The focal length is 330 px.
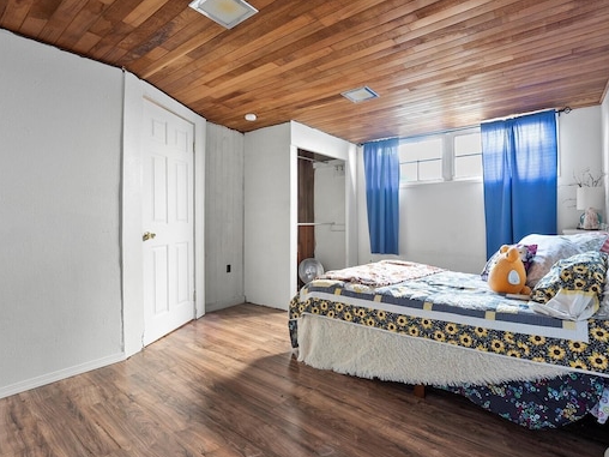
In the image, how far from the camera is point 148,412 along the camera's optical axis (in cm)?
199

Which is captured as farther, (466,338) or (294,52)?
(294,52)

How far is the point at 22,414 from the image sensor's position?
6.64 ft

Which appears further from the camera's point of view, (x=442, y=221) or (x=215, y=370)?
(x=442, y=221)

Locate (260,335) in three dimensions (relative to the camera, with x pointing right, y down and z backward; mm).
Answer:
(-400, 1012, -3207)

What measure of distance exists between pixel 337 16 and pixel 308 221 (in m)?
2.97

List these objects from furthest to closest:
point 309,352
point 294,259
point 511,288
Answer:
point 294,259, point 309,352, point 511,288

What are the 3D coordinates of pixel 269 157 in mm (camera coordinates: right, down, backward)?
(-429, -903, -4190)

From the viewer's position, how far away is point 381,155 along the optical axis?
464 cm

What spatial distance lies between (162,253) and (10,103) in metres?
1.54

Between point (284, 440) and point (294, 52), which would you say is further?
point (294, 52)

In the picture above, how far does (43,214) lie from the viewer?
2354 mm

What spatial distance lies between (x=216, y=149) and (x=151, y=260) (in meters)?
1.71

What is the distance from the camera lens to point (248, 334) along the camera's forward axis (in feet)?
10.7

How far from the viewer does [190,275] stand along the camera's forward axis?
145 inches

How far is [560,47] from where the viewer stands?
6.76 feet

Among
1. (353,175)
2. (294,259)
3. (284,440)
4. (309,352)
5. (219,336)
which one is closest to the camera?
(284,440)

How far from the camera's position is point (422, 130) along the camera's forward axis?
408cm

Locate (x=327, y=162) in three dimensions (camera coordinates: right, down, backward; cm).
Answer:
(36, -98, -479)

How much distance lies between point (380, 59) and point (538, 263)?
1.86m

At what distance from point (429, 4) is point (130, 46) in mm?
1996

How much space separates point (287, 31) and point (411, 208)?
304cm

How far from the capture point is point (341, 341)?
2360 mm
